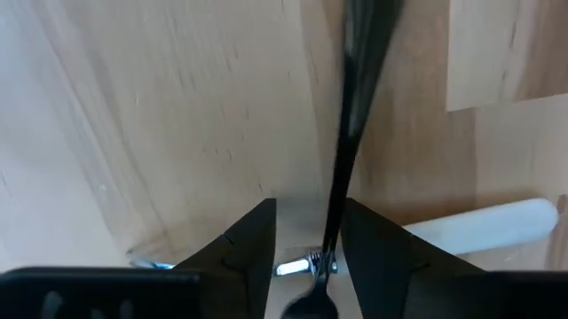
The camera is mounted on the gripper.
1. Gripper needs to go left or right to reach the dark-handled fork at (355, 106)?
right
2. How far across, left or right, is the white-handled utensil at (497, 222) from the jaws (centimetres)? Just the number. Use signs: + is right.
+6.5
